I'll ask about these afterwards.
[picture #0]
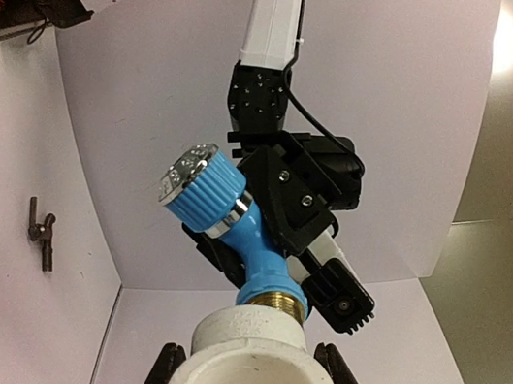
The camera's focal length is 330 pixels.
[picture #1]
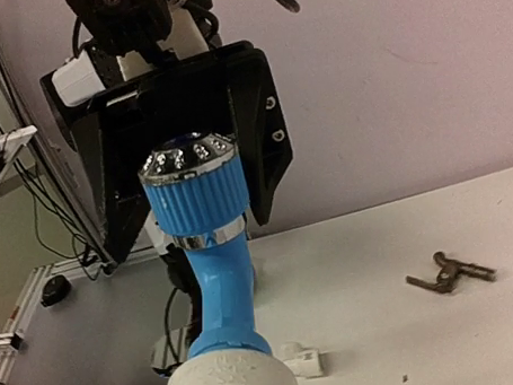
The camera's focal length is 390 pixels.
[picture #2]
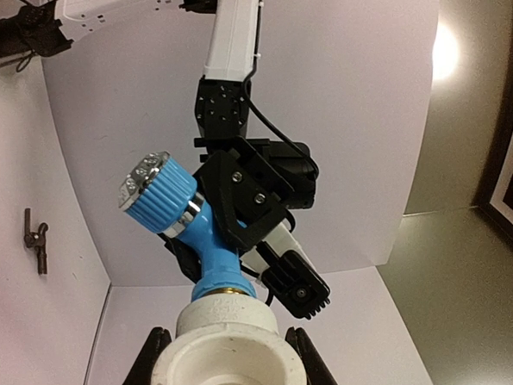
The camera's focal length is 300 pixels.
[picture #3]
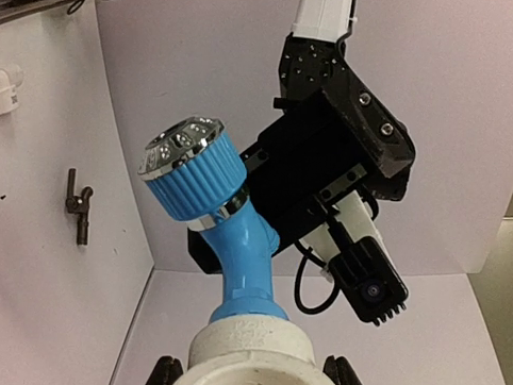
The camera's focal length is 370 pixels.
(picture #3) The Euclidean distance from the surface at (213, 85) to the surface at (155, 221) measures 40 centimeters.
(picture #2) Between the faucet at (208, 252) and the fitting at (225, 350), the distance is 7 centimeters.
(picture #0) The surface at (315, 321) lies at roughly 86 centimeters from the camera.
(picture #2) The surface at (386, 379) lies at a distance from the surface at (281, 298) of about 68 centimeters.
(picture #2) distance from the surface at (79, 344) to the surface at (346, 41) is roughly 98 centimeters
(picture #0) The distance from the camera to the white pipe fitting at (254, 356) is 7 centimeters.
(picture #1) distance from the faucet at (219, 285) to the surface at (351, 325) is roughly 46 centimeters
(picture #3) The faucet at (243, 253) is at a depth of 14 centimeters.
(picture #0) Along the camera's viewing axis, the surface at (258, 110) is 30 centimeters out.
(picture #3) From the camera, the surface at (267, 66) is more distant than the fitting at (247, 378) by 62 centimeters.
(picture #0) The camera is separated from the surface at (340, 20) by 58 centimeters.
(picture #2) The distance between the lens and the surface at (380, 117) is 71 centimeters.
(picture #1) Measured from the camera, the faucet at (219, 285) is 14 centimeters away.
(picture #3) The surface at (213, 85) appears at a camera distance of 72 centimeters.
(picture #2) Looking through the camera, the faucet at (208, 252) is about 14 centimeters away.
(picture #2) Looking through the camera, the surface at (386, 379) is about 64 centimeters away.
